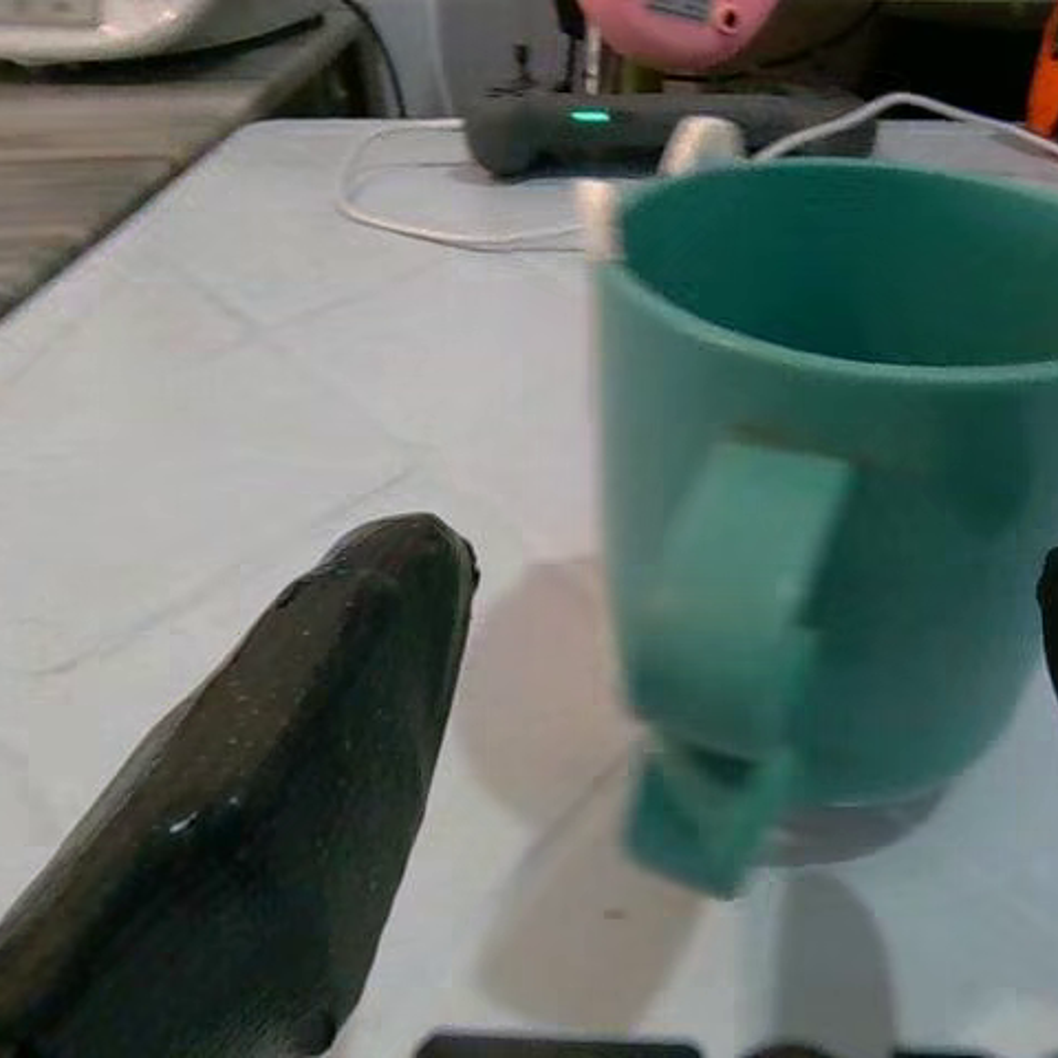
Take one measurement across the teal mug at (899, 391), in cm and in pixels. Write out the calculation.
Real size ~ 10.3 cm
Edges: (896, 165), (907, 798)
Apparent size = sqrt((907 - 896)**2 + (798 - 165)**2) = 633 px
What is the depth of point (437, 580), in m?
0.088
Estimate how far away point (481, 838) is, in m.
0.152
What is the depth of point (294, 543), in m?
0.215
